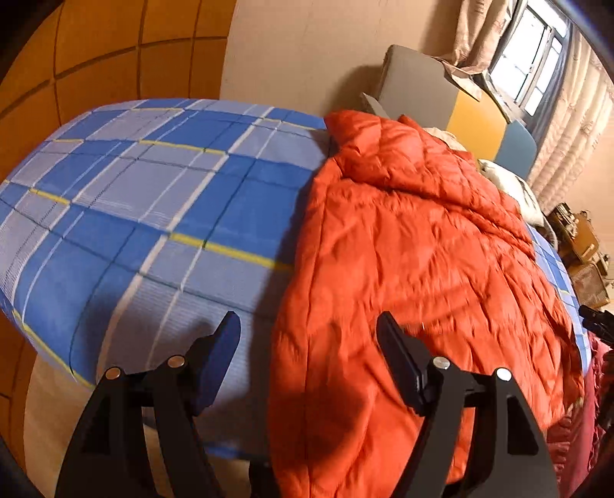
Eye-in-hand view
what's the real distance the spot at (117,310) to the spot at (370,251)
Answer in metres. 0.197 meters
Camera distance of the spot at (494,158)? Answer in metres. 0.933 meters
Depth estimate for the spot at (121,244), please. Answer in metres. 0.161 meters
